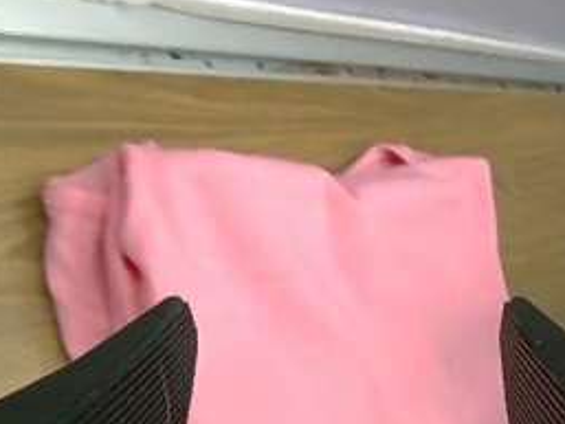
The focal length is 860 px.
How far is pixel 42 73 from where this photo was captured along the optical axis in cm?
31.7

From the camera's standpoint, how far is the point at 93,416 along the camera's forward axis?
10.0 cm

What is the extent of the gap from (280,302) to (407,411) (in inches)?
3.34

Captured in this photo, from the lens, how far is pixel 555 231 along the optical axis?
54.3 cm

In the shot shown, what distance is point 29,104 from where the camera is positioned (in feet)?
1.015

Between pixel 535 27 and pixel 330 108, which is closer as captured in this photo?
pixel 330 108

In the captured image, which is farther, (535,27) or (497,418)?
(535,27)

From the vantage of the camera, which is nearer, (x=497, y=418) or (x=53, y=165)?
(x=53, y=165)

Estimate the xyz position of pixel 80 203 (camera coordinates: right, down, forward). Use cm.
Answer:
(-6.6, -0.3, 29.2)

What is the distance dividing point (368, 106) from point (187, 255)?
7.30 inches

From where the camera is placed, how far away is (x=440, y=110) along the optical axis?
0.492m

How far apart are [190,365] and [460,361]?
0.272m

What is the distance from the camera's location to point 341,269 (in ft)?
1.171

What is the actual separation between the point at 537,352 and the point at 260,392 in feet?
0.673

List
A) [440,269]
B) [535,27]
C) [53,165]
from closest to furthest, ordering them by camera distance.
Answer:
[53,165]
[440,269]
[535,27]

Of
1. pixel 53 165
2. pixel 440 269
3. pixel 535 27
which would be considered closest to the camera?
pixel 53 165

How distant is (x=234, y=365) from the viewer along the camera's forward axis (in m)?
0.301

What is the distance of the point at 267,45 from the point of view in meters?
0.436

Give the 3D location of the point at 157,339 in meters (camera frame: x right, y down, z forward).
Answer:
(-0.018, 0.018, 0.127)

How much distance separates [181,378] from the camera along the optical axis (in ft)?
0.462

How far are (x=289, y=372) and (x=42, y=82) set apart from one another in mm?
138

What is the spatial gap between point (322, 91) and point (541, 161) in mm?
208

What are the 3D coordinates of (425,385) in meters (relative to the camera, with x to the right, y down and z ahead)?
(0.064, 0.077, 0.377)
